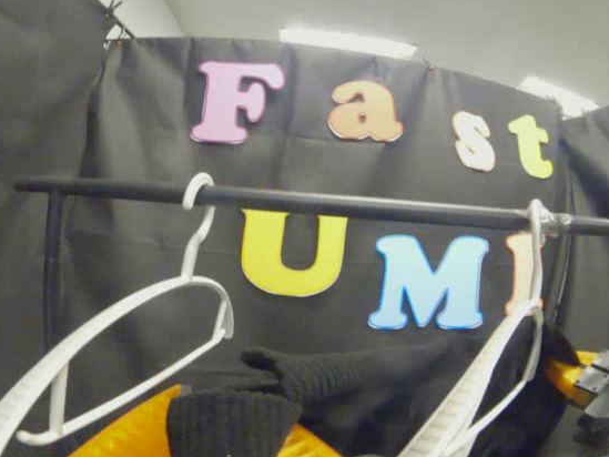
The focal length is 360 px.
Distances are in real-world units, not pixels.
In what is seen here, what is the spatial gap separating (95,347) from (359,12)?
9.340ft

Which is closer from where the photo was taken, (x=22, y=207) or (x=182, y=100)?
(x=22, y=207)

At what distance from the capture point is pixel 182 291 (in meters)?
0.912

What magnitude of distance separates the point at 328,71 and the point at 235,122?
40.7cm

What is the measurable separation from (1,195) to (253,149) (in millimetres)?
724

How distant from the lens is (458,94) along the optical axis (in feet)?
3.540

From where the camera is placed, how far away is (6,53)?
0.530 meters

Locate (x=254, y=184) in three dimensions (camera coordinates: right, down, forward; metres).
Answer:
(-0.145, -0.146, 1.025)

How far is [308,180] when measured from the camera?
1064 millimetres

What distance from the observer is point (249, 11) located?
2.291m

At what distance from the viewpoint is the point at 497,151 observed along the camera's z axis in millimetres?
1025

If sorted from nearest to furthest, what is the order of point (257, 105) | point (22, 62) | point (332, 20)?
point (22, 62) → point (257, 105) → point (332, 20)

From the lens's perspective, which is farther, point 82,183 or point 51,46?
point 51,46

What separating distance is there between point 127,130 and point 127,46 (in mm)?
379

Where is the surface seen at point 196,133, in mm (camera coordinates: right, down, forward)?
(-316, -327, 998)

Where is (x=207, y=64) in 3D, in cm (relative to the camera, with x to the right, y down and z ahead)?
(-28.7, -61.1, 101.8)

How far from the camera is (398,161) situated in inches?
43.63

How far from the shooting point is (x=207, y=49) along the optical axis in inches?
40.54

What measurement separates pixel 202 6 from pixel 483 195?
2.527m

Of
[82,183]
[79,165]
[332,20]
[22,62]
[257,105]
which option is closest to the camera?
[82,183]

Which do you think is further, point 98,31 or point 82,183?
point 98,31

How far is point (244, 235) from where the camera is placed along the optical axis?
0.980m

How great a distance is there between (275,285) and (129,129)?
26.97 inches
